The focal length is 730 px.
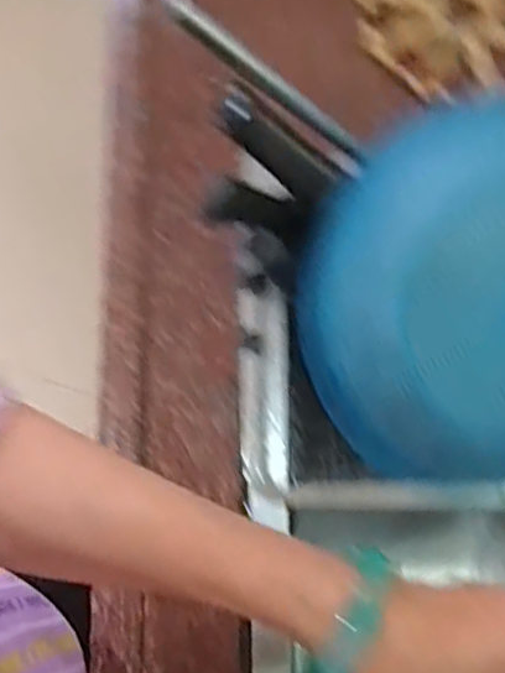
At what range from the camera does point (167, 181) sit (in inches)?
22.66

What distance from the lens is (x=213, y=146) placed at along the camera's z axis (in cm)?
58.0

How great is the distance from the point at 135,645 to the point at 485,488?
0.809 feet

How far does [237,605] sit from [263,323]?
0.27 metres

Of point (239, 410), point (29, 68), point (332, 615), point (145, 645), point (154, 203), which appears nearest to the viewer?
point (332, 615)

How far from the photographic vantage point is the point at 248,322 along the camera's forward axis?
1.665ft

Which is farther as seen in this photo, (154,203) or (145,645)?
(154,203)

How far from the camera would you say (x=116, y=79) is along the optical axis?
0.60m

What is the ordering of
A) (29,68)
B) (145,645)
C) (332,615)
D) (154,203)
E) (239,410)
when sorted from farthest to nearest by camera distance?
1. (29,68)
2. (154,203)
3. (239,410)
4. (145,645)
5. (332,615)

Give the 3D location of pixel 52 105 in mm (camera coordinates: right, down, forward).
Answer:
(-542, -604, 2219)

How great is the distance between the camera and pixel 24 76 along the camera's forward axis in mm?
2153

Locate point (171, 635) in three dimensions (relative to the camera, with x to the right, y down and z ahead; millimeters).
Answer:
(-52, 188, 435)

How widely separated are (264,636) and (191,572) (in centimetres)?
34.9

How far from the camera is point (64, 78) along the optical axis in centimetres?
217.7

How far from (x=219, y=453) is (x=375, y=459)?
0.336 ft

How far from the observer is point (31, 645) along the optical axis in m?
0.38

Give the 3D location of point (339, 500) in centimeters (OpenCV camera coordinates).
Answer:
(5.7, 10.8, 46.5)

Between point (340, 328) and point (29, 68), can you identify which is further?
point (29, 68)

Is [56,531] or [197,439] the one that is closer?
[56,531]

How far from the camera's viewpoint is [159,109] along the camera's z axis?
1.903 ft

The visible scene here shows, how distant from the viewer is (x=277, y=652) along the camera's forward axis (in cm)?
57.0

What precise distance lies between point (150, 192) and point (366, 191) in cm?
18.2

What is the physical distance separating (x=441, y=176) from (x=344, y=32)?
0.733ft
